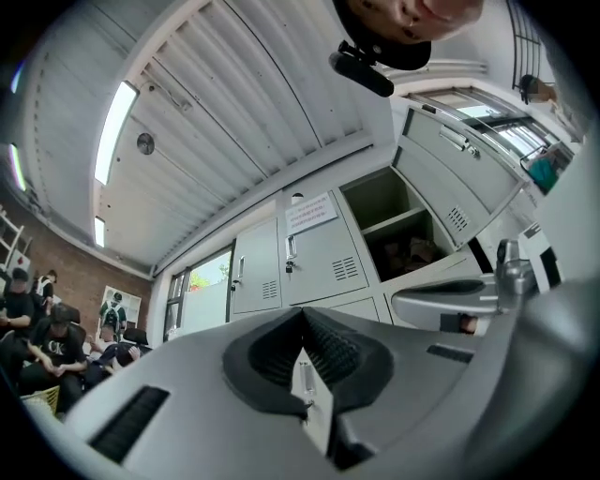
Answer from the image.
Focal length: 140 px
Please report the distance between the lens and the surface at 183,170. I need it in feet.
4.1
Depth estimate for the surface at 357,157, please. I need it in feet.
4.1
How far does the camera sit from the surface at 293,133 (feet)?
4.0
